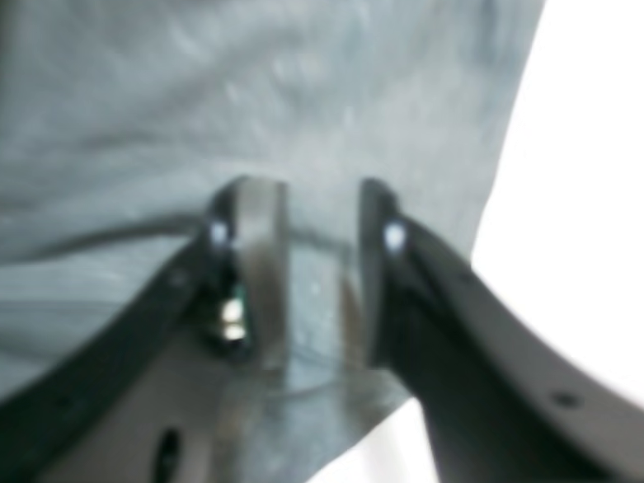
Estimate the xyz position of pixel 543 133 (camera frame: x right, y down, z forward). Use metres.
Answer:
(0.078, -0.038, 0.158)

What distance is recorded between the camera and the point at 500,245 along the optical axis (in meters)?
0.157

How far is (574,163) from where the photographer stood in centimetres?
16.0

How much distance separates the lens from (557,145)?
0.523 ft

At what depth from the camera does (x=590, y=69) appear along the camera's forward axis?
6.31 inches

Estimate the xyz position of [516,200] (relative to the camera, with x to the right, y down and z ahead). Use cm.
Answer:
(6.8, -1.4, 15.7)

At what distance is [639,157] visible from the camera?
16.3cm

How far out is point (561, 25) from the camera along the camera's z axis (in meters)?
0.157

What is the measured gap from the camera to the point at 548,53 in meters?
0.155

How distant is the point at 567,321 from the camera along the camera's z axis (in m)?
0.161

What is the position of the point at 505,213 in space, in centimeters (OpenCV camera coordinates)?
(6.3, -1.0, 15.5)

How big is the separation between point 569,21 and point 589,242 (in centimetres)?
7.8

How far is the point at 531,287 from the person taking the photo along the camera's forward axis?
0.523ft
